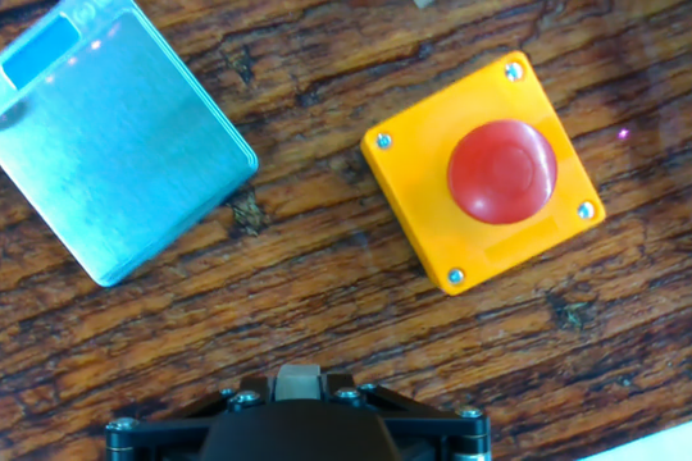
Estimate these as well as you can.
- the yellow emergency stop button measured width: 7.2 centimeters
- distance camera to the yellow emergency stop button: 20.8 centimeters
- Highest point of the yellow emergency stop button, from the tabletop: 8.7 centimeters
